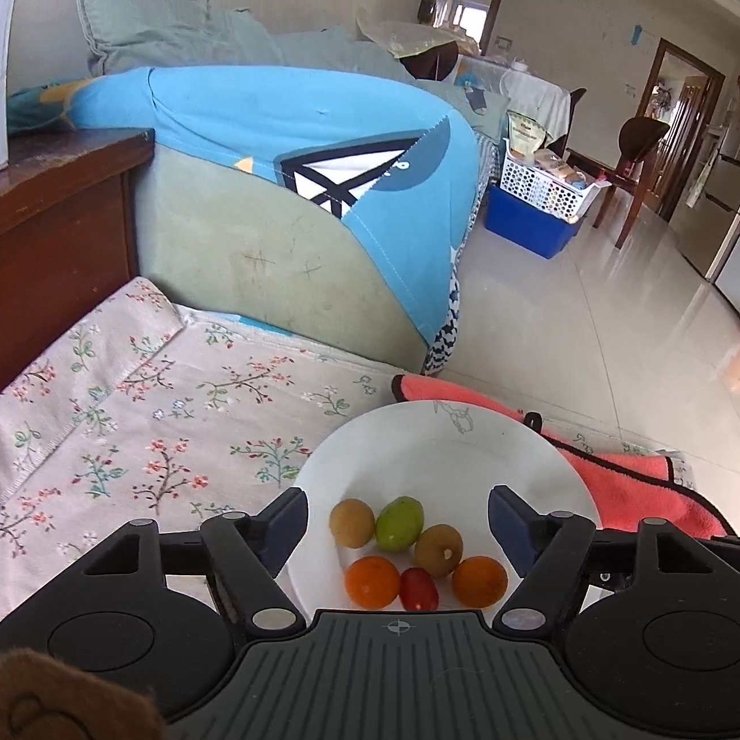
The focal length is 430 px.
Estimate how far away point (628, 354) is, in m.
1.235
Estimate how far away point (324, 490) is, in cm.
26.3
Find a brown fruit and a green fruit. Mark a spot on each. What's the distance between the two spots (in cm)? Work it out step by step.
Brown fruit: pixel (439, 548), depth: about 22.9 cm
Green fruit: pixel (401, 520), depth: about 23.9 cm
Difference across the image: about 2.6 cm
Depth difference = 23.9 - 22.9 = 1.0 cm
Total distance = sqrt(difference across the image^2 + depth difference^2) = sqrt(2.6^2 + 1.0^2) = 2.8 cm
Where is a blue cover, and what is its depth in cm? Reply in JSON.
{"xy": [277, 123], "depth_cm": 27.6}
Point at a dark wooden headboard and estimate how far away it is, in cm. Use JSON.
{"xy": [56, 221], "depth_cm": 23.4}
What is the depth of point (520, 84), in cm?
179.4
